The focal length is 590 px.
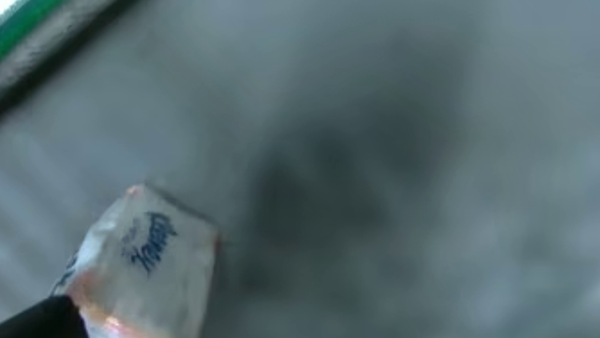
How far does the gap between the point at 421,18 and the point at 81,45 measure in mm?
84

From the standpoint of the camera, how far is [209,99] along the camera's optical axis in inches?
6.00

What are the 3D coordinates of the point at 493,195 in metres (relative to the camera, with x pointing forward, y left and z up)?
(0.161, -0.055, -0.007)

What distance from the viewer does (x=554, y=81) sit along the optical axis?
0.488 ft

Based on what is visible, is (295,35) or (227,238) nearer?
(295,35)

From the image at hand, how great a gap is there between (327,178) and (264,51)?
38 mm

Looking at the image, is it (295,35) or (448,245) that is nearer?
(295,35)

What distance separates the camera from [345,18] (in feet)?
0.473

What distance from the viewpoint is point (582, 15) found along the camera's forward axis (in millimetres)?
142

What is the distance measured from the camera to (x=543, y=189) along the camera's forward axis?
0.526 ft

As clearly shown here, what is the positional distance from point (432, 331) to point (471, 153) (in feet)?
0.189

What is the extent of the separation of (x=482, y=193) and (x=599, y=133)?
0.037m

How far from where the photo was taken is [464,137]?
155 mm

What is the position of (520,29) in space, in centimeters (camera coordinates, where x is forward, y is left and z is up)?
(14.4, -5.7, 3.6)

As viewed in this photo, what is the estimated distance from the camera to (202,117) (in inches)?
6.08

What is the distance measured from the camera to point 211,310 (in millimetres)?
175

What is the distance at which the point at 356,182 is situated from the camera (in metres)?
0.160

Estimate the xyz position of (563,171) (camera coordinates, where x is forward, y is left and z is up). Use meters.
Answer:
(0.158, -0.075, -0.001)

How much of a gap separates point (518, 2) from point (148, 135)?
0.101 m

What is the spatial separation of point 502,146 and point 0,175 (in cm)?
13.2
